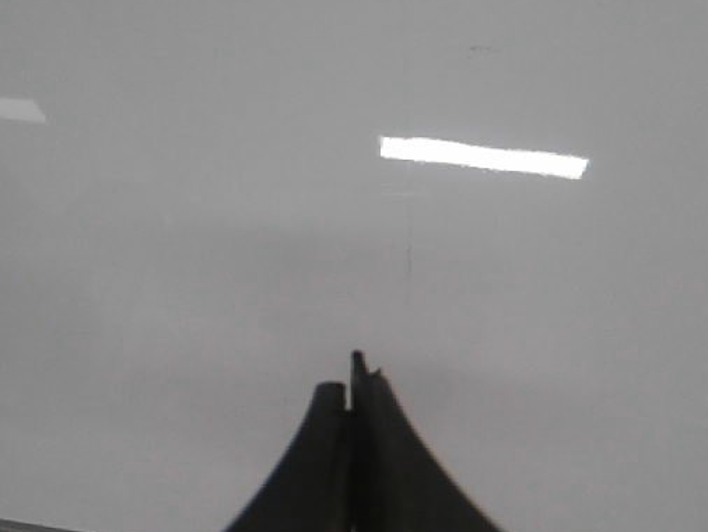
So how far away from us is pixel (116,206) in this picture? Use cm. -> Pixel (116,206) sits about 30 cm away.
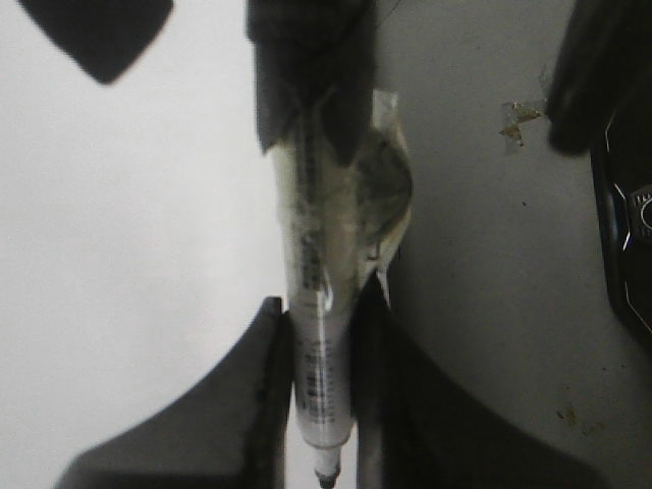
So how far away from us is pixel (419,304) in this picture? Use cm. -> Pixel (419,304) sits about 103 cm away.
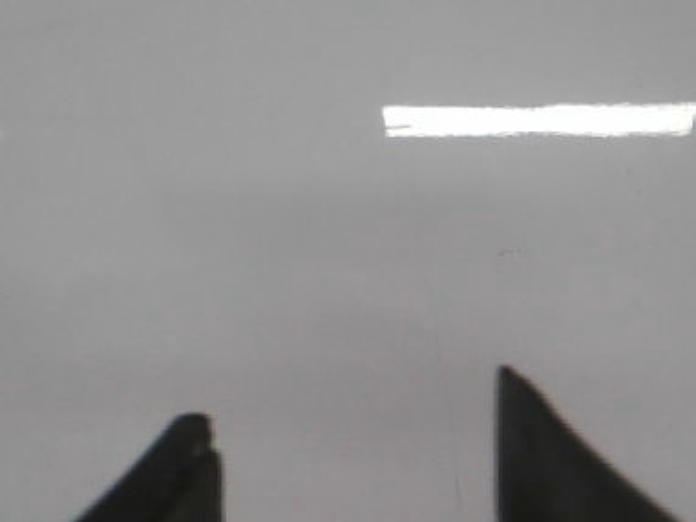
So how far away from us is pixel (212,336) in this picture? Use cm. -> Pixel (212,336) sits about 36 cm away.
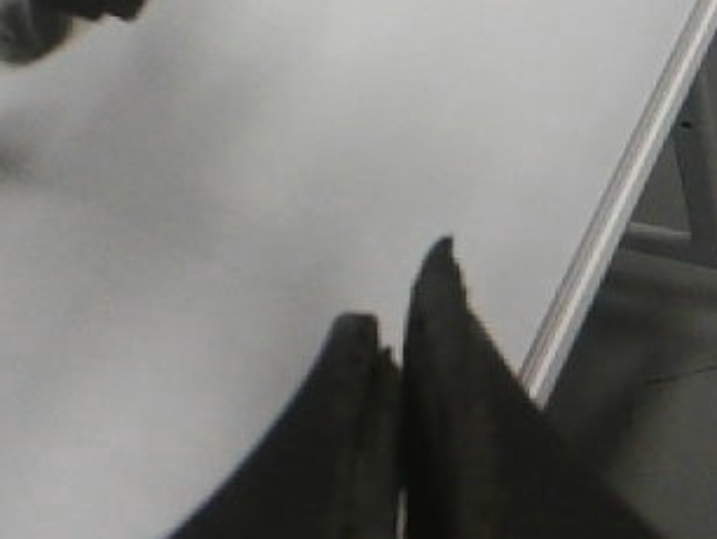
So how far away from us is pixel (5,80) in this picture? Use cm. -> Pixel (5,80) sits about 37 cm away.
